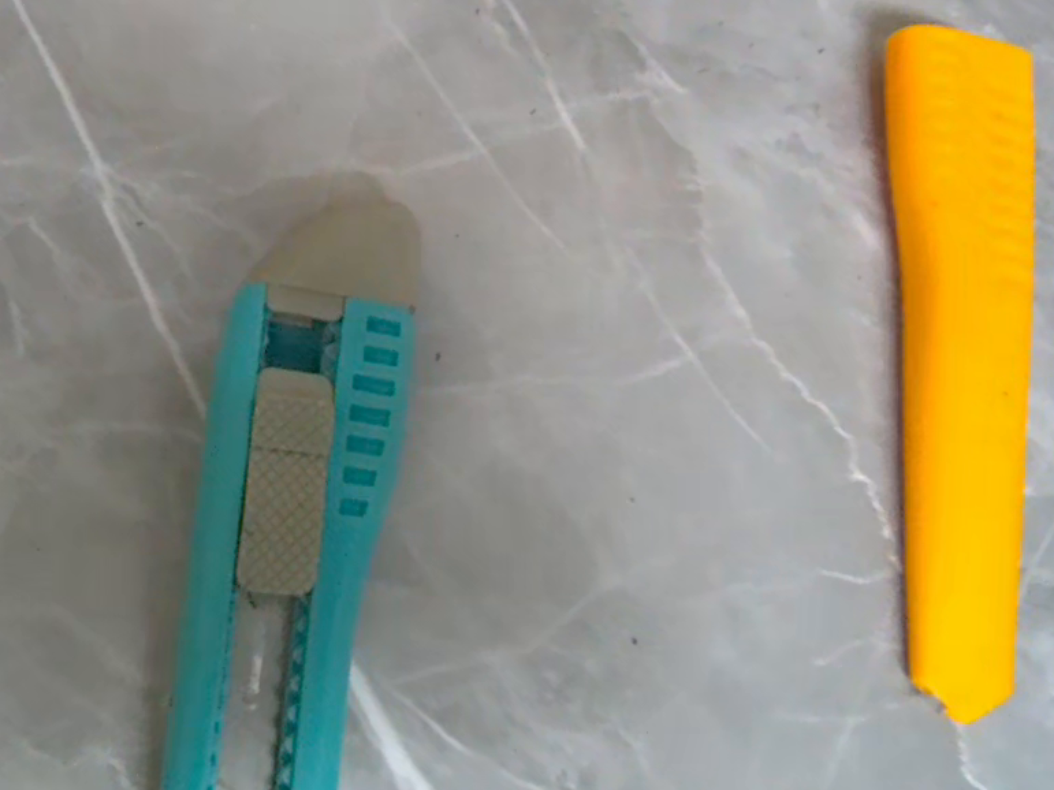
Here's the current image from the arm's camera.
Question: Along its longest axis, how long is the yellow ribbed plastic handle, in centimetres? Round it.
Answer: 14

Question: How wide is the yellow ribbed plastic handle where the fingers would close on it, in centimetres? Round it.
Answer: 3

